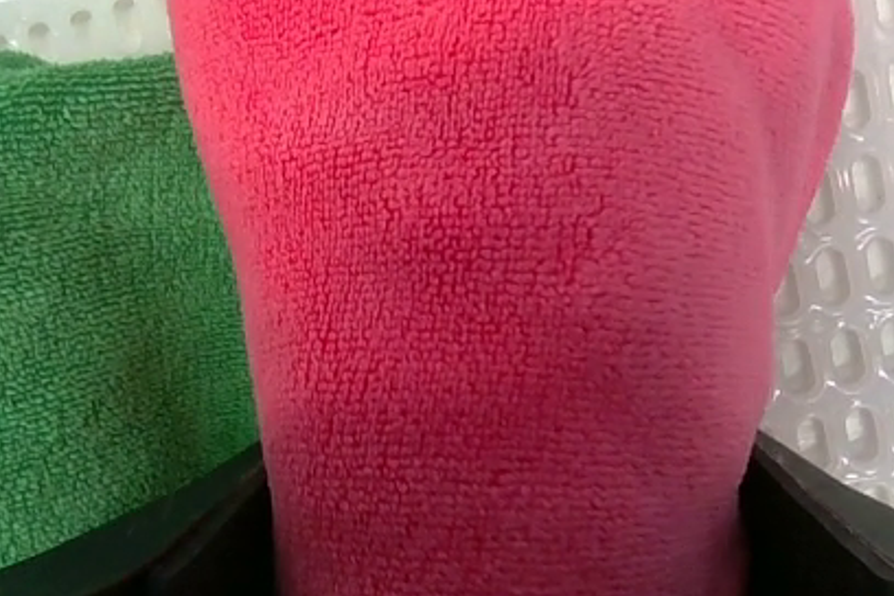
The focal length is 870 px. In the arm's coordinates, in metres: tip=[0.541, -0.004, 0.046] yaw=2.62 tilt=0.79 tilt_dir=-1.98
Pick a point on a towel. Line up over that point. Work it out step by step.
Towel: at (516, 44)
Going straight down, the gripper lands at: (517, 437)
Error right in the image ≈ 0.006 m
Error up in the image ≈ 0.053 m
Image right, in the arm's axes = (cos(yaw), sin(yaw)) = (cos(2.62), sin(2.62)) = (-0.867, 0.498)
Image up, in the arm's axes = (-sin(yaw), cos(yaw)) = (-0.498, -0.867)
Move = error right × image right + error up × image up = 0.006 × (-0.867, 0.498) + 0.053 × (-0.498, -0.867) = (-0.032, -0.043) m
Target = tip + move = (0.541, -0.004) + (-0.032, -0.043) = (0.509, -0.047) m
Distance to move = √((-0.032)² + (-0.043)²) = 0.054 m
Lined up already (within 0.02 m)? 0.054 ≥ 0.02, so no
